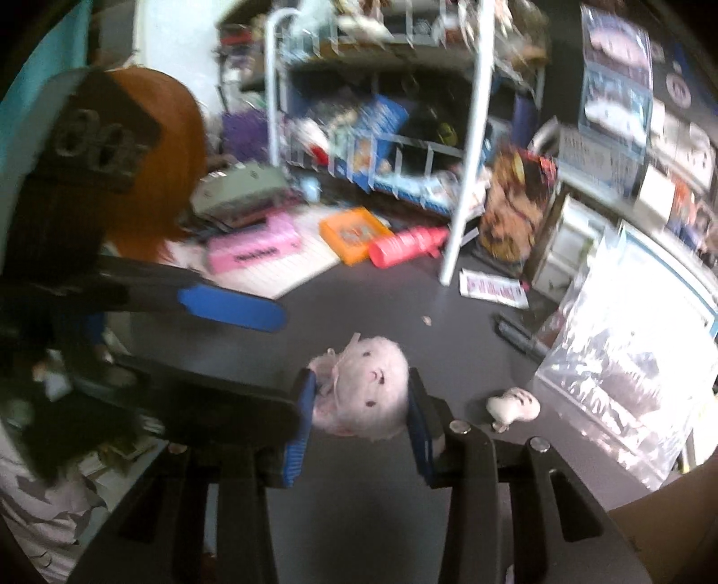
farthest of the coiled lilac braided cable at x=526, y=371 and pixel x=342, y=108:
no coiled lilac braided cable visible
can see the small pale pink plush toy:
yes
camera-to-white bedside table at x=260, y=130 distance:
not in this picture
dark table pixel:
x=368, y=503
